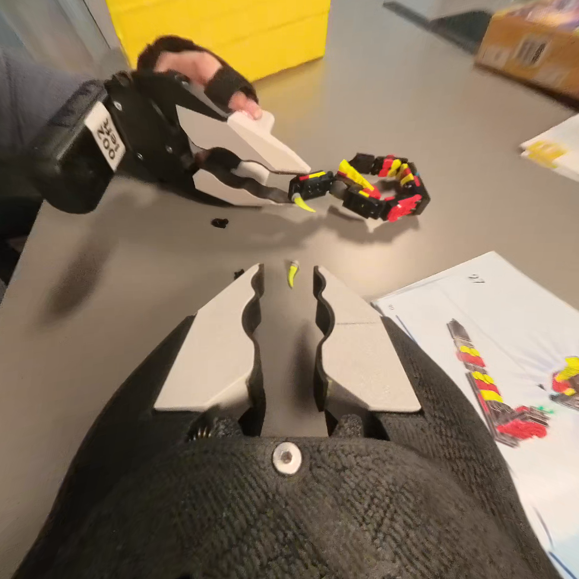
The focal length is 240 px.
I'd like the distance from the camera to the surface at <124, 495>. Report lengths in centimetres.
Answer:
The surface at <124, 495> lies at roughly 4.5 centimetres from the camera.
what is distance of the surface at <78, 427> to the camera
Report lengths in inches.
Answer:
The surface at <78, 427> is at a depth of 6.0 inches.
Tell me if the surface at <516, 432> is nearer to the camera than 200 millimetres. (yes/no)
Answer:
yes
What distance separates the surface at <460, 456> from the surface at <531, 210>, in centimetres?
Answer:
The distance separating the surface at <460, 456> and the surface at <531, 210> is roughly 23.6 centimetres.
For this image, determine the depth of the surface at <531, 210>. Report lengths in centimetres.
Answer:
The distance from the camera to the surface at <531, 210> is 19.7 centimetres.
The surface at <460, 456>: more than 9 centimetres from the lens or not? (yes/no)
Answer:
no
